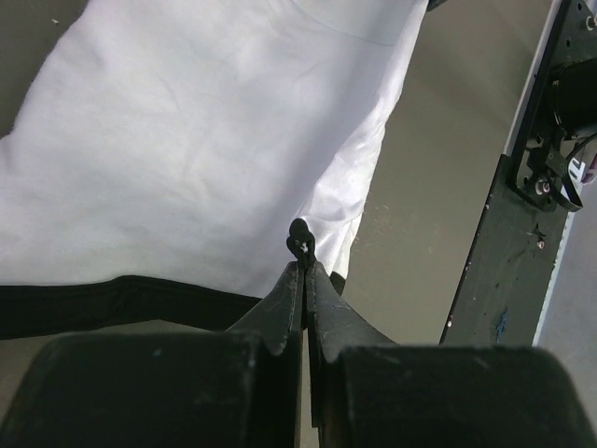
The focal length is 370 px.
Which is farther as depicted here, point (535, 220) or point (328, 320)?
point (535, 220)

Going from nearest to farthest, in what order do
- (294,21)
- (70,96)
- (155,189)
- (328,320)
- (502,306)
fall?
(328,320)
(70,96)
(155,189)
(294,21)
(502,306)

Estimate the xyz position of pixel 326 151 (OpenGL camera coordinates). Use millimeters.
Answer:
(13, 39, -196)

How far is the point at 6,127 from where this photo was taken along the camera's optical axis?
149 mm

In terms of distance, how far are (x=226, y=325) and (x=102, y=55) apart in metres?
0.134

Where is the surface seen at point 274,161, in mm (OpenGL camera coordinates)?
(-15, 33, -188)

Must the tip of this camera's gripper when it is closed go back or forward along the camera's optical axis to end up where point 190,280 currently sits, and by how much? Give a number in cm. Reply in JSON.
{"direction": "forward", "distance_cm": 3.1}

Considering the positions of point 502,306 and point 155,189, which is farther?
point 502,306

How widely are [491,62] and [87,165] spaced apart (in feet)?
1.003

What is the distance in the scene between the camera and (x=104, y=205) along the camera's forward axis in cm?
15.4

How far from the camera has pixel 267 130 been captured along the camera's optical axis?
185 mm

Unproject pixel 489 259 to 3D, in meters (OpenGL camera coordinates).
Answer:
(0.157, -0.029, -0.306)

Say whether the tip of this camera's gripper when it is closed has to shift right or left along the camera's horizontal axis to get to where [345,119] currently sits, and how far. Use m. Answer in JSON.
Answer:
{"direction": "right", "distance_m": 0.022}

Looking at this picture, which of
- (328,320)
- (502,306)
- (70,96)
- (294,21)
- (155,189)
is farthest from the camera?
(502,306)

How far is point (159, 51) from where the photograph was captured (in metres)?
0.154

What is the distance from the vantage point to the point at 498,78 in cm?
30.3

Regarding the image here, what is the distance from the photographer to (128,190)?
0.520ft

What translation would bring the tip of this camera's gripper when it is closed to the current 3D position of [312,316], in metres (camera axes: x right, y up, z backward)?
(0.001, -0.004, 0.059)

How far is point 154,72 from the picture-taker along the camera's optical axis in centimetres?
15.4

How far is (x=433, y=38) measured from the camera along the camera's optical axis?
26.4cm

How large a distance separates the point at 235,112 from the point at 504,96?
248 mm

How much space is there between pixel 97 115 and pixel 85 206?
0.038m

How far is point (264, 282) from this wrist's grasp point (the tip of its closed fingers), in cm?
5.2

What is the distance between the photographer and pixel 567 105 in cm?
30.6

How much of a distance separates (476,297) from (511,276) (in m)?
0.047

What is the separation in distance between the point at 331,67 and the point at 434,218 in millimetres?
139

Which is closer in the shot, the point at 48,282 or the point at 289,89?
the point at 48,282
